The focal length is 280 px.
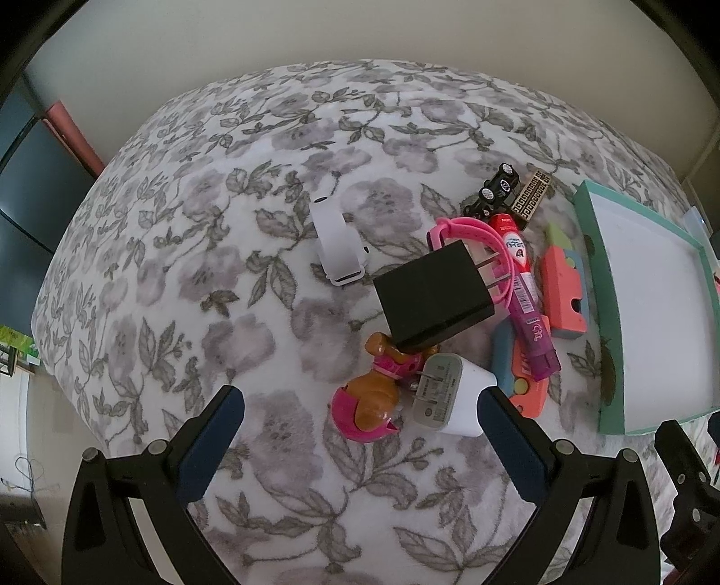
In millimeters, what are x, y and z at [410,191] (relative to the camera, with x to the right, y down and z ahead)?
(45, -104, 225)

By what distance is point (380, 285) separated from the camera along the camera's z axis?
13.9cm

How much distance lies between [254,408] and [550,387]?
8.32 inches

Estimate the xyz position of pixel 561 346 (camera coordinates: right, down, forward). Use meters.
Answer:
(0.153, 0.028, 0.166)

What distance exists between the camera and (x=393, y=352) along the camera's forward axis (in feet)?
0.47

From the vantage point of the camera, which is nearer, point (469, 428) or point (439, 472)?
point (469, 428)

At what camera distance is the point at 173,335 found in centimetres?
20.2

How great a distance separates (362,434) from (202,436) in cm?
8.8

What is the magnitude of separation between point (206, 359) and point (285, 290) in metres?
0.09

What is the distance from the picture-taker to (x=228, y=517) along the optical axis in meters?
0.15

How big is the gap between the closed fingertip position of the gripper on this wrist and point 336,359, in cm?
5.4

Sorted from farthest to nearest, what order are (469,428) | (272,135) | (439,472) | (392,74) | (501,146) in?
(392,74) > (272,135) > (501,146) > (439,472) > (469,428)

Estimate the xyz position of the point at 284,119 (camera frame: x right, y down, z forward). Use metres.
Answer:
(-0.099, -0.251, 0.295)

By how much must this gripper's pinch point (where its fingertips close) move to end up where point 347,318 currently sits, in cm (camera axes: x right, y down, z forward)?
(-0.8, -2.8, 6.1)

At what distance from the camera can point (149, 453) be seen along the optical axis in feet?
0.19

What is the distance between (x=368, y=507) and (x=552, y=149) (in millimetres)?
408

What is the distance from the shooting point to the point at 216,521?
14.5 centimetres

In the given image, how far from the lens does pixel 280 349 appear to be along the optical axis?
0.19 meters

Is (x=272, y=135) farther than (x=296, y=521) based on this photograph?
Yes

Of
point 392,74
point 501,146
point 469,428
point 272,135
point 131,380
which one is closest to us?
point 469,428

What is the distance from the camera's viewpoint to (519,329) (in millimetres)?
151

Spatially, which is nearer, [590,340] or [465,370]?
[465,370]

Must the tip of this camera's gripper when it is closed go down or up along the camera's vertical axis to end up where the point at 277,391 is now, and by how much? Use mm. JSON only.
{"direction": "down", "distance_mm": 22}

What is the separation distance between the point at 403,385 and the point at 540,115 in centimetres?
41.6

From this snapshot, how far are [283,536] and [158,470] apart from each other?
5.72 inches

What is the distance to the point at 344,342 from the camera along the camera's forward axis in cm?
18.6

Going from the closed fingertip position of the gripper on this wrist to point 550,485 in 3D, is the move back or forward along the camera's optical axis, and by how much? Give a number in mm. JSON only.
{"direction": "back", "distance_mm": 80}
